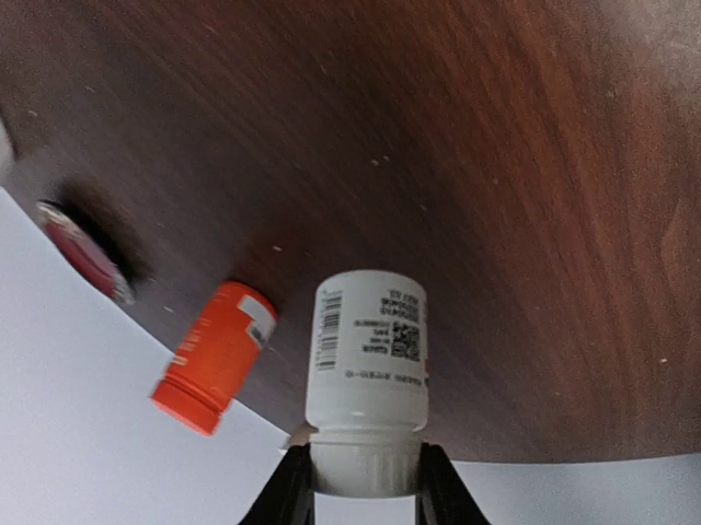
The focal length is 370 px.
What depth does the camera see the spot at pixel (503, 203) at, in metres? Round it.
It's about 0.14 metres away.

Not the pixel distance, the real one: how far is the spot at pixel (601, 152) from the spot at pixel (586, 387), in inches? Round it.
7 inches

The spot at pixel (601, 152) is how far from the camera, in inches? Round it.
I'd estimate 4 inches.

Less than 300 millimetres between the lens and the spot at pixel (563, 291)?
Yes.

